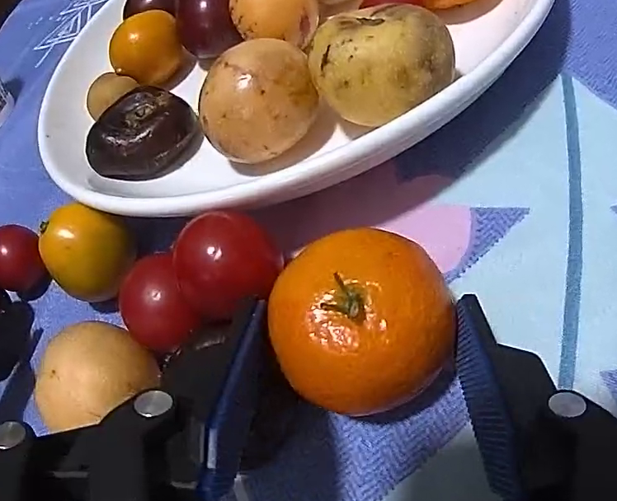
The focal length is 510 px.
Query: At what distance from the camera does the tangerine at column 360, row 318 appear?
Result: 10.4cm
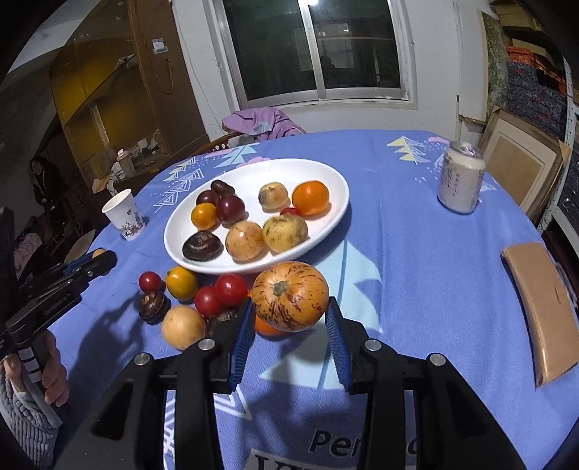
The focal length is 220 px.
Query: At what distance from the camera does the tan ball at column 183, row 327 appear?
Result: 17.1cm
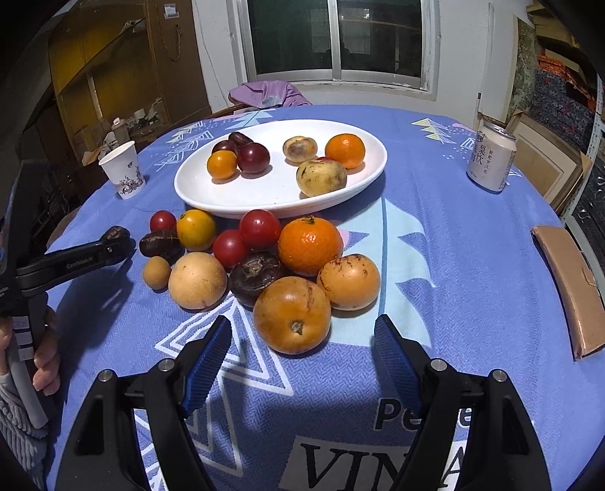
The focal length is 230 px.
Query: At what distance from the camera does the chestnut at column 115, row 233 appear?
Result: 18.3cm
